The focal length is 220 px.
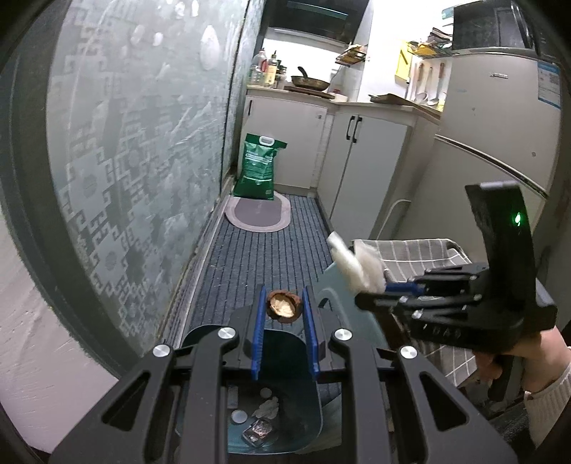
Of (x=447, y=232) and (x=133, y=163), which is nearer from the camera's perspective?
(x=133, y=163)

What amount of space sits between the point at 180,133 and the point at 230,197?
0.90 meters

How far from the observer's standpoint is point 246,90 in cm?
118.8

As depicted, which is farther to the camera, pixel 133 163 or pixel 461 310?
pixel 133 163

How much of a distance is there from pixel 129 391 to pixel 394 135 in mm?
801

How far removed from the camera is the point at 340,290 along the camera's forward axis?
32.6cm

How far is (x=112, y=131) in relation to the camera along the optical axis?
0.646 ft

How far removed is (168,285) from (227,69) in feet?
2.63

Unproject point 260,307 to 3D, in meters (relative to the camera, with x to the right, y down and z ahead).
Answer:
(-0.011, 0.034, 0.101)

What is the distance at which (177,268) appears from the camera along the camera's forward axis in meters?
0.57

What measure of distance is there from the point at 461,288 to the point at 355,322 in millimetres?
159

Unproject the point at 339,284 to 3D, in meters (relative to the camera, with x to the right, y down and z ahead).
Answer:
(0.088, 0.074, 0.331)

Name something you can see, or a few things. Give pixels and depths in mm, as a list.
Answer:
- teal bin (314, 410): 261 mm
- walnut shell (284, 307): 115 mm

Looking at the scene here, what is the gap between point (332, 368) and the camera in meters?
0.07

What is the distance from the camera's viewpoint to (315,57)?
1.37 metres

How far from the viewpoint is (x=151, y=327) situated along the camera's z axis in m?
0.39

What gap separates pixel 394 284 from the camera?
180mm

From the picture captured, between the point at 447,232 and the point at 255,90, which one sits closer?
the point at 447,232
